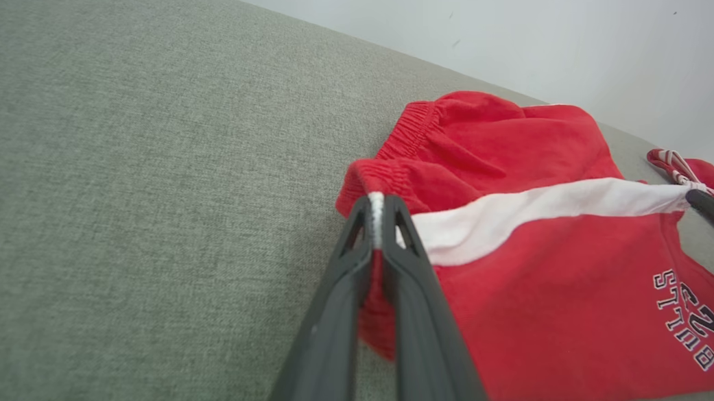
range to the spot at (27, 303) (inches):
4
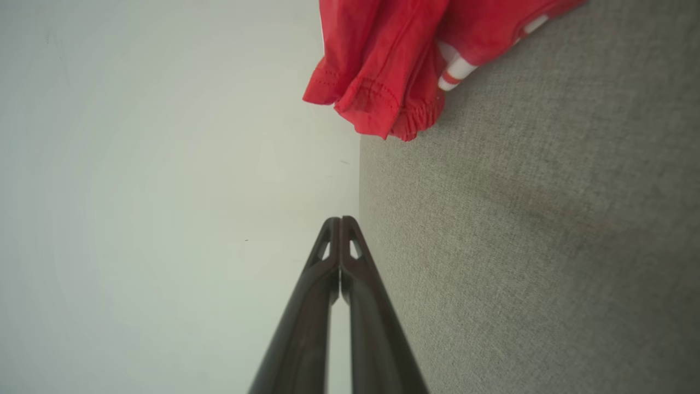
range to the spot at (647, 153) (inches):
3
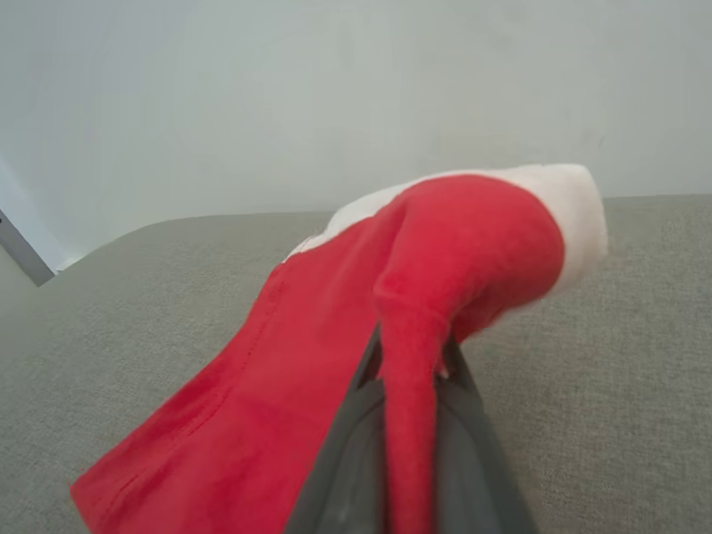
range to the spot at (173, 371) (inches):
11
